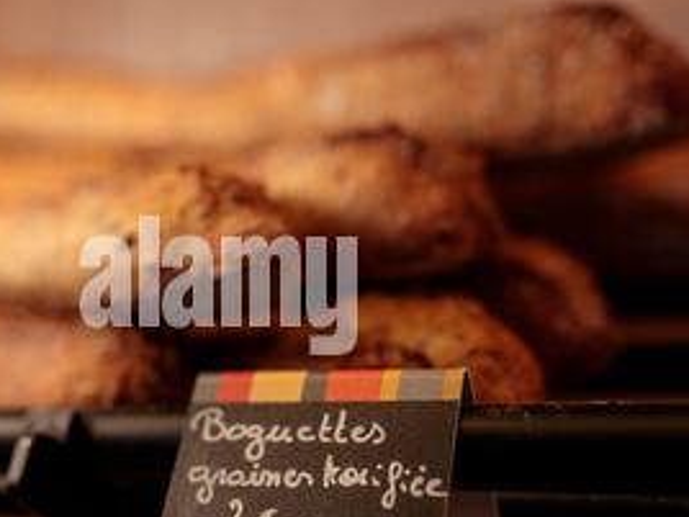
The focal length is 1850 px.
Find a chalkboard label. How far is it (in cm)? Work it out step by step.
Position in the image: (314, 471)
Edge pixels: (168, 492), (453, 451)
Span in the image = sqrt((453 - 168)^2 + (492 - 451)^2) = 288 px
Physical span: about 9.3 cm
Depth = focal length * physical span / span in the image = 1850 * 9.3 / 288 = 59.7 cm
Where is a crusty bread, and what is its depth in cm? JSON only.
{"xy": [392, 83], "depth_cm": 72.5}
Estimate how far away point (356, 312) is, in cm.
63.8
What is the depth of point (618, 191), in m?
0.743
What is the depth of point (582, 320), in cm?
65.9
